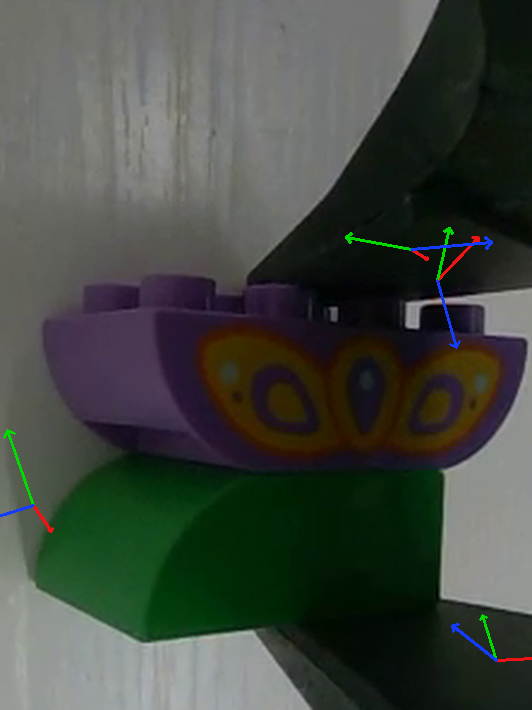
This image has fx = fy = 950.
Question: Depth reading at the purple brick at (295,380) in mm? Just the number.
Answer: 117

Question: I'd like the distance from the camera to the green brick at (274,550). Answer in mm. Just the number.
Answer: 116

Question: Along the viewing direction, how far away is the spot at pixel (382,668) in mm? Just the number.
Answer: 98

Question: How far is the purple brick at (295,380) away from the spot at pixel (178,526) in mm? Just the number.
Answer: 23

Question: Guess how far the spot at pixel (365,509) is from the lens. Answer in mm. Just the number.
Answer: 123

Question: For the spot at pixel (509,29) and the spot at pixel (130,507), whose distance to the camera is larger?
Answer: spot at pixel (130,507)

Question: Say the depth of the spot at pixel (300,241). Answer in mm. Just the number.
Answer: 119

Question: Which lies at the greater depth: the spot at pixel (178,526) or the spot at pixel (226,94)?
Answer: spot at pixel (226,94)

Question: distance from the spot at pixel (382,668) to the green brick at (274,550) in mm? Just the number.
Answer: 22

